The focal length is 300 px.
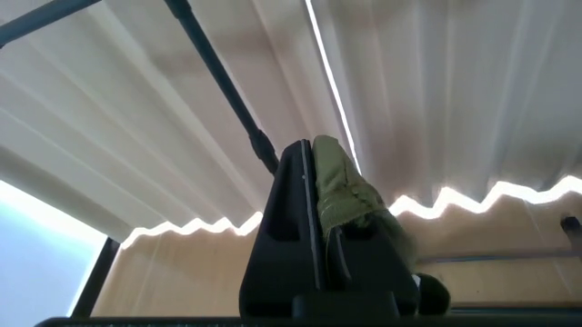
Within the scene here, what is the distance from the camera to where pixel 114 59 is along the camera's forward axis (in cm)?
64.8

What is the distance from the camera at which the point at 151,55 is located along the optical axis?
2.089ft

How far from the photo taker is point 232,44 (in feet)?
2.06

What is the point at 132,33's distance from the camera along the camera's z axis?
0.59 metres

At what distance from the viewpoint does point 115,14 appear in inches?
22.18

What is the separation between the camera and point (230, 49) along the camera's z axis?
636 millimetres

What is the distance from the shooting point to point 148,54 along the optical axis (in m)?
0.63

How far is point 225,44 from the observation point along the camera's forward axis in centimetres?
62.7
